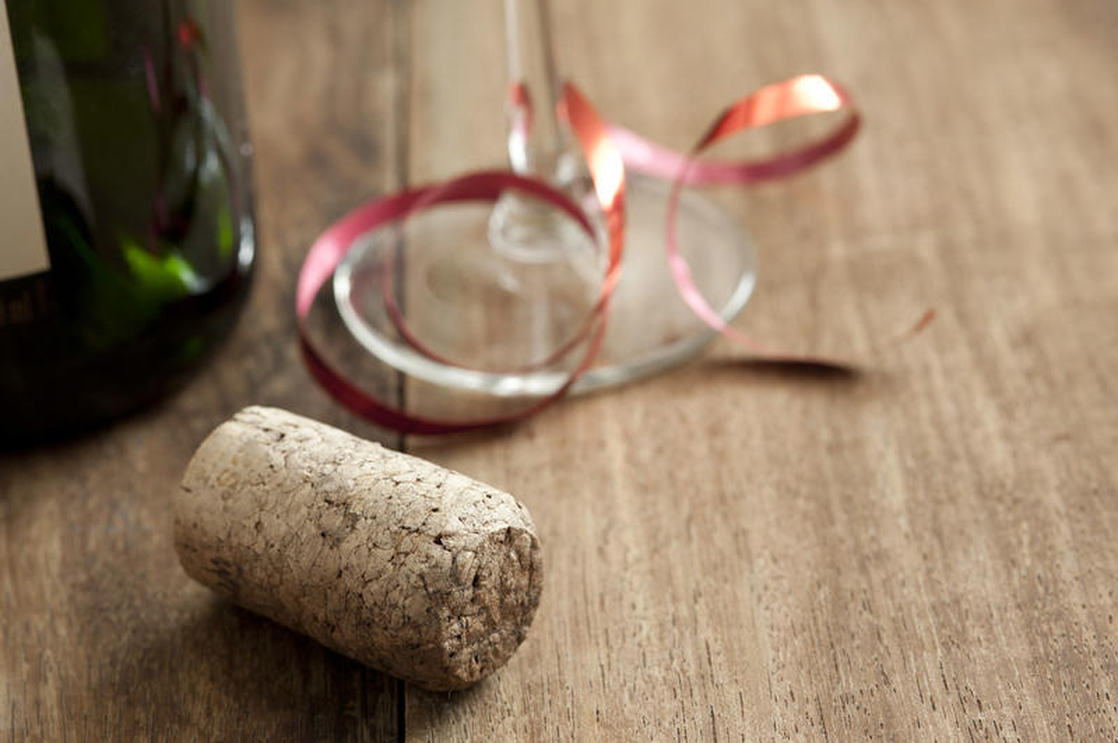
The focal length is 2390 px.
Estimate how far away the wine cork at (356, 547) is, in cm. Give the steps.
Edge pixels: (181, 477), (534, 618)
Real span ≈ 4.8 cm
Apparent span = √((534 - 181)² + (618 - 477)²) = 380 px
Distance = focal length × real span / apparent span = 2390 × 4.8 / 380 = 30.2 cm
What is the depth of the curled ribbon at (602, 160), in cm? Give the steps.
Edge pixels: (309, 248), (838, 152)
Real span ≈ 8.4 cm
Apparent span = √((838 - 309)² + (248 - 152)²) = 538 px
Distance = focal length × real span / apparent span = 2390 × 8.4 / 538 = 37.3 cm
